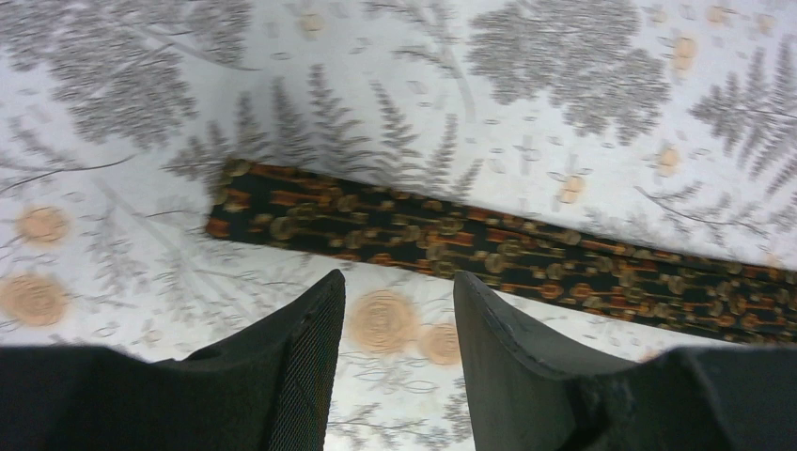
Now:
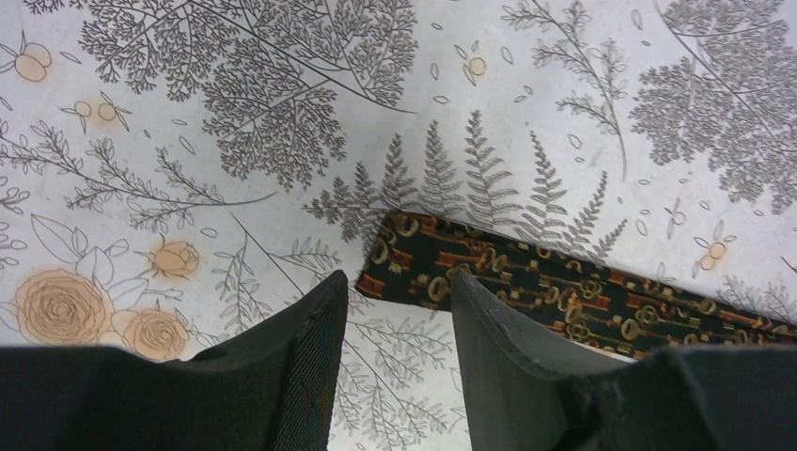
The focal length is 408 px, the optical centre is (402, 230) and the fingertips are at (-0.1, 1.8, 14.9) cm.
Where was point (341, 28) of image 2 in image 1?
out of view
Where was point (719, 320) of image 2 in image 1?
[582, 249]
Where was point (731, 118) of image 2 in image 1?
[565, 57]
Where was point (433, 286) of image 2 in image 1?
[279, 225]
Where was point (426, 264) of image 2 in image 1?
[267, 204]
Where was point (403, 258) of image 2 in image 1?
[241, 198]
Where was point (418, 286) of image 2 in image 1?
[259, 225]
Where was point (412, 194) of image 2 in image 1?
[267, 148]
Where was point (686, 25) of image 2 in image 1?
out of view
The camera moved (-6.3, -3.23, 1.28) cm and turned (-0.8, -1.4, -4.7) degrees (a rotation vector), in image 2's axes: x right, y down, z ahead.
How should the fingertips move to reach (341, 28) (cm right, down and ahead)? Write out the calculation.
Same point in image 1: out of view, so can't triangulate
Estimated depth: about 16.9 cm
Right of the camera = (x - centre x) * depth / focal length = (341 - 402) * 16.9 / 408 = -2.5 cm
Down from the camera = (y - centre y) * depth / focal length = (28 - 230) * 16.9 / 408 = -8.4 cm
Offset = (right, down, depth) - fingertips = (-2.5, -8.4, 16.9) - (-0.1, 1.8, 14.9) = (-2.4, -10.2, 2.0) cm
Would closing now pinch that exact spot? no
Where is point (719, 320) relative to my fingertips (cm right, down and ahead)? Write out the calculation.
Same point in image 1: (582, 249)
Lens distortion: small
Corrected for the turn = (582, 249) rotated by (0.8, 1.4, 4.7) degrees = (592, 259)
Parallax in x = 592 - 719 = -127 px
Pixels from centre = 592 - 402 = 190 px
Depth = (focal length * move right - pixels from centre * move ahead) / parallax = (408 * (-6.3) - 190 * 1.28) / (-127) = (-2570.4 - 243.2) / (-127) = -2813.6 / (-127) = 22.2 cm
Right of the camera: about 17.5 cm
Down from the camera: about 5.0 cm
Offset = (right, down, depth) - fingertips = (17.5, 5.0, 22.2) - (-0.1, 1.8, 14.9) = (17.6, 3.2, 7.3) cm
Would closing now pinch that exact spot? no
